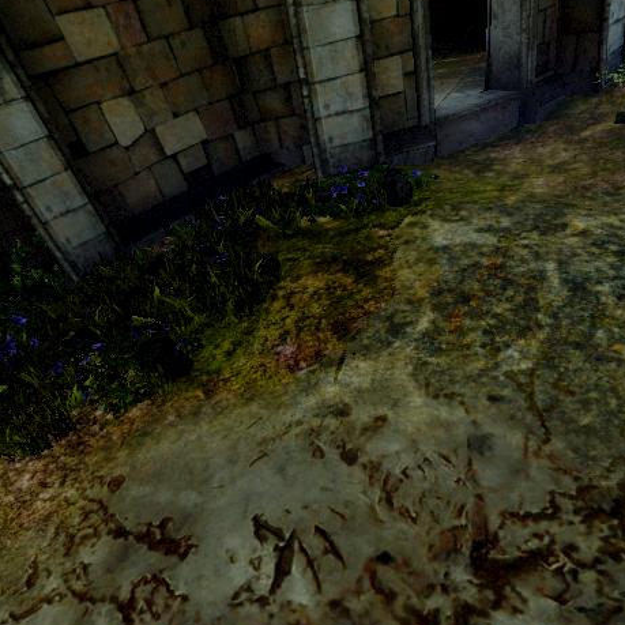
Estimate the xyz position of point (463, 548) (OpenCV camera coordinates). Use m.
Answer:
(0.75, 1.17, 2.01)

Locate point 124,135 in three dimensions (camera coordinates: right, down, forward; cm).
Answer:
(-245, -226, 609)

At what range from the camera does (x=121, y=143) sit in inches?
239

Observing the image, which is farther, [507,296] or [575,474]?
[507,296]

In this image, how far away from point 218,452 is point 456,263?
106 inches

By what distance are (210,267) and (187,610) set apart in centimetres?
335

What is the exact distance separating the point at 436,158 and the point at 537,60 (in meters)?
2.23

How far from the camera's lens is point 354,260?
4.51 m

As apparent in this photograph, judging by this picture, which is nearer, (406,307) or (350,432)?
(350,432)

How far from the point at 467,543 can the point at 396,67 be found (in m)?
6.52

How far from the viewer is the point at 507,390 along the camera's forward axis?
9.02 ft

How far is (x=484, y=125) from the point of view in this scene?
24.2ft

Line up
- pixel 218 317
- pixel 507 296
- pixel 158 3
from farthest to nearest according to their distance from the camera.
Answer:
pixel 158 3
pixel 218 317
pixel 507 296

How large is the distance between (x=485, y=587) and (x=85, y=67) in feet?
21.8

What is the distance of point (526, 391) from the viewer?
2.71 m

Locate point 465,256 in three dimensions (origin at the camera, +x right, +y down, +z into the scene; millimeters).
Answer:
(1436, -497, 4130)

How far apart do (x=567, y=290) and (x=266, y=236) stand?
3.35 meters

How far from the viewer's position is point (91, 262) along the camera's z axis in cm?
565

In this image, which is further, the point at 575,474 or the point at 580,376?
the point at 580,376

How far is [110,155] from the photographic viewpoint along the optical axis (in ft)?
19.7

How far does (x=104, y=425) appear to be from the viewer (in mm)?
3322

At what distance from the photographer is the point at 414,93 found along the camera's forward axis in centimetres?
681

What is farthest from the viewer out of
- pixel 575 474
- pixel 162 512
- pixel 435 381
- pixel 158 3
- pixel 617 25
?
pixel 617 25
